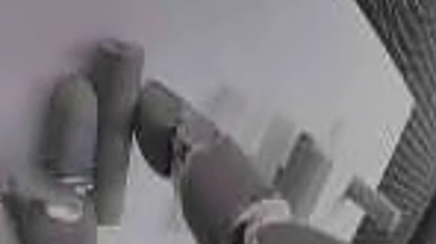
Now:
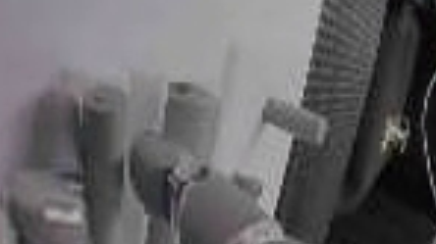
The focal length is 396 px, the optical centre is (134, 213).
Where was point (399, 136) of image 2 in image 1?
out of view
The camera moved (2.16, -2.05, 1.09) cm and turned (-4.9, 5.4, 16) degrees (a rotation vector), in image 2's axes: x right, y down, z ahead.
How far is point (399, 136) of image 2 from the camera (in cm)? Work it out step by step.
Match in image 1: out of view, so can't triangulate
Estimated depth ≈ 150.0 cm
